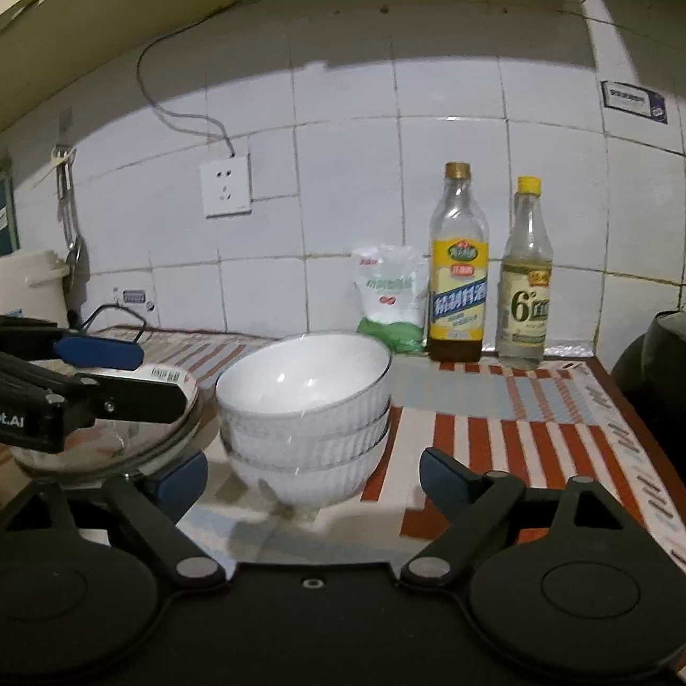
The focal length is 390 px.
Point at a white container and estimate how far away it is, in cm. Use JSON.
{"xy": [295, 451], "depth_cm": 21.7}
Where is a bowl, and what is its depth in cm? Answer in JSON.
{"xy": [313, 384], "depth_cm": 30.6}
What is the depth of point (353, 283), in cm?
57.5
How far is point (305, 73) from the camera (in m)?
0.47
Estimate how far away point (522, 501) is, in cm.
7.8
